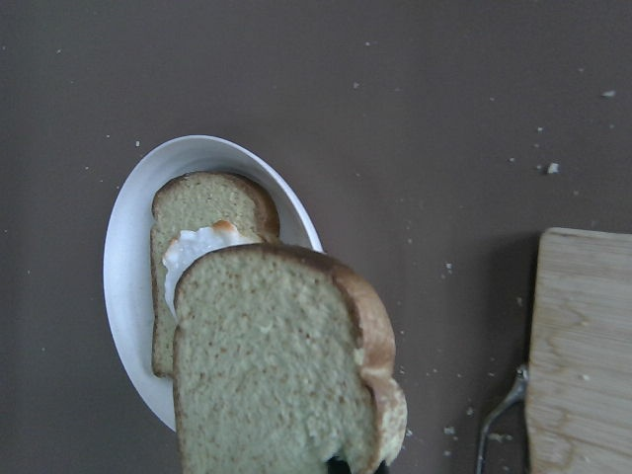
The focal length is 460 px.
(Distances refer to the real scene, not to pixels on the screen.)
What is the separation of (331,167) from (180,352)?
0.434 ft

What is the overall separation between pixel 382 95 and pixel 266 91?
8.1 cm

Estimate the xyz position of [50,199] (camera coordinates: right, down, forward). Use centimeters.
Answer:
(-25.6, -3.4, 43.8)

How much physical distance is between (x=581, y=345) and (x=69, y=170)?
1.377ft

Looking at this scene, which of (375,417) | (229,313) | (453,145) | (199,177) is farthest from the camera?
(199,177)

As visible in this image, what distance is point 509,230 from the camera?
0.216 m

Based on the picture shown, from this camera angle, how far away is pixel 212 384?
7.16 inches

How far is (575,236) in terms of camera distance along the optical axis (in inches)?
7.29

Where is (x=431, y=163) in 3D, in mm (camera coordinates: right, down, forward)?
(58, -37, 234)

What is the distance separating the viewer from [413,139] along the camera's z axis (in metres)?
0.239

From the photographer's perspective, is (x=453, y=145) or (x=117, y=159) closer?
(x=453, y=145)

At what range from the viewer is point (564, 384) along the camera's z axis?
0.189 metres

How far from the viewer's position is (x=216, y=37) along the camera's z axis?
30.9cm

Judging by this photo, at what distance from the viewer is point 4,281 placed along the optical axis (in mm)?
502

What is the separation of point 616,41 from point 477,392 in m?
0.169

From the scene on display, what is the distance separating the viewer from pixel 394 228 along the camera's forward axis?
24.7 cm

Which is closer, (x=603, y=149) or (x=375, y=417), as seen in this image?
(x=375, y=417)

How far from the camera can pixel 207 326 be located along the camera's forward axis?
0.604 feet

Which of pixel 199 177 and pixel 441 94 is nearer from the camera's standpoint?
pixel 441 94

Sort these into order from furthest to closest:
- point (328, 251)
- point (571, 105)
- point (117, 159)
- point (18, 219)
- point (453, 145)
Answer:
point (18, 219) > point (117, 159) > point (328, 251) > point (453, 145) > point (571, 105)

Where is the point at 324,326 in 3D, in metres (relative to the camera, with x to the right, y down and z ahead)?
(0.002, 0.029, 0.147)

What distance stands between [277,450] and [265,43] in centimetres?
23.4

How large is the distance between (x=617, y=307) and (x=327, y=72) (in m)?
0.187
